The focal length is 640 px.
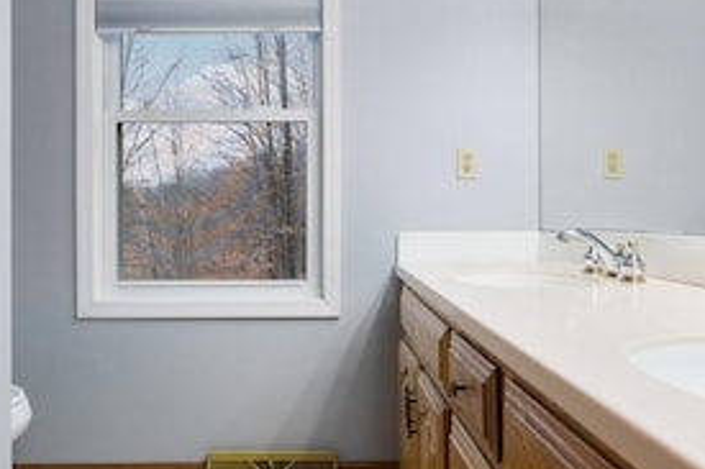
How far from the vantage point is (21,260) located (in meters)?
2.23

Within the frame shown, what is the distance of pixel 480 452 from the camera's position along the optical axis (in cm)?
103

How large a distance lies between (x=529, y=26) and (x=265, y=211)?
3.86ft

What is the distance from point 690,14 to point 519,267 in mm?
844

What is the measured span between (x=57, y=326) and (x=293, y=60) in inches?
50.6

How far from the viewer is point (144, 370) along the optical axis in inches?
89.2

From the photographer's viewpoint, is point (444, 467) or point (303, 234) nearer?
point (444, 467)

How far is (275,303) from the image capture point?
7.50ft

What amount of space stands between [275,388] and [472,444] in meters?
1.30

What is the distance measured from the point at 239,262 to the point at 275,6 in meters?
0.96

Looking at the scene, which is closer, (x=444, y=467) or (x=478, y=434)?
(x=478, y=434)

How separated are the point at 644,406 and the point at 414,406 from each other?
1.22m

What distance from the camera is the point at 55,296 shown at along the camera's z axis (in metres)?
2.26

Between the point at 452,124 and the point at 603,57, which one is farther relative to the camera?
the point at 452,124

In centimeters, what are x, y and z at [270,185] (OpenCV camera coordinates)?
(-31, -19, 239)

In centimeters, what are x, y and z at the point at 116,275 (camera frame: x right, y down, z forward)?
(-89, 15, 237)

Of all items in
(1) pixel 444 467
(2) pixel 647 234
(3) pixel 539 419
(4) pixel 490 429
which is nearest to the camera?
(3) pixel 539 419

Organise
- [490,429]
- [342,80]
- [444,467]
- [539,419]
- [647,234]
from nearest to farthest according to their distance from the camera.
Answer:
[539,419] < [490,429] < [444,467] < [647,234] < [342,80]

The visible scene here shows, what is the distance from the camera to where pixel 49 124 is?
7.32 ft

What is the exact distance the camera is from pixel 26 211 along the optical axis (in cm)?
223

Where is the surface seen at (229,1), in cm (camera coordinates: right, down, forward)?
(-45, -85, 225)

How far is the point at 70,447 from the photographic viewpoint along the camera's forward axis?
226 centimetres

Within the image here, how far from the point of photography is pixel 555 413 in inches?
27.9
